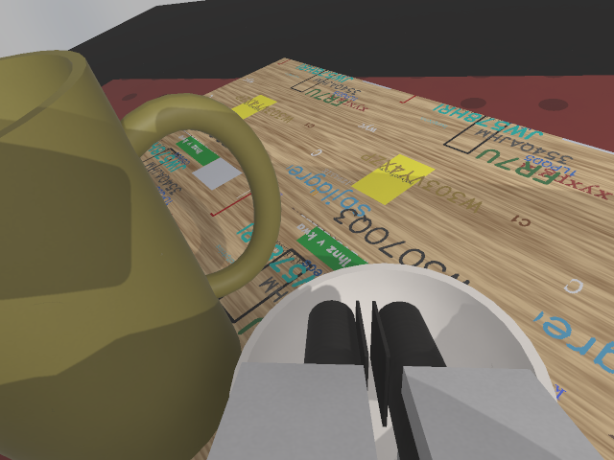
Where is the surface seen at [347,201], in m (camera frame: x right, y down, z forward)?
(0.022, -0.015, 0.213)

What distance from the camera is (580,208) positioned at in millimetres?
178

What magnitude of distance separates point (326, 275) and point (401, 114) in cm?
17.1

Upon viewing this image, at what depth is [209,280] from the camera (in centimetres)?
14.4

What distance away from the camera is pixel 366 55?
262.8 centimetres

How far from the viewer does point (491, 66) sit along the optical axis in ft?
7.093

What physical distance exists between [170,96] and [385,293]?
0.096 metres

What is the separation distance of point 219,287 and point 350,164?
12.6 centimetres

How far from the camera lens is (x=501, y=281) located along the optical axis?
15.8cm

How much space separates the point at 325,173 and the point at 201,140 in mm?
116

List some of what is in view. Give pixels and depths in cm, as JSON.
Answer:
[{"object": "mug", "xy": [110, 271], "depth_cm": 8.6}]

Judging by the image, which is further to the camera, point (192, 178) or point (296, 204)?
point (192, 178)

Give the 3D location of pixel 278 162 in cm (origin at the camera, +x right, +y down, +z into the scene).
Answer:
(-1.8, -4.4, 25.5)

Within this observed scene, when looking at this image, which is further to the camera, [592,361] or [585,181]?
[585,181]

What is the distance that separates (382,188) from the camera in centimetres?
21.6

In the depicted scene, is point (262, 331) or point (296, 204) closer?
point (262, 331)

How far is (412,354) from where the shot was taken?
3.25 inches

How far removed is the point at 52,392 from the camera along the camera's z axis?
0.285 feet
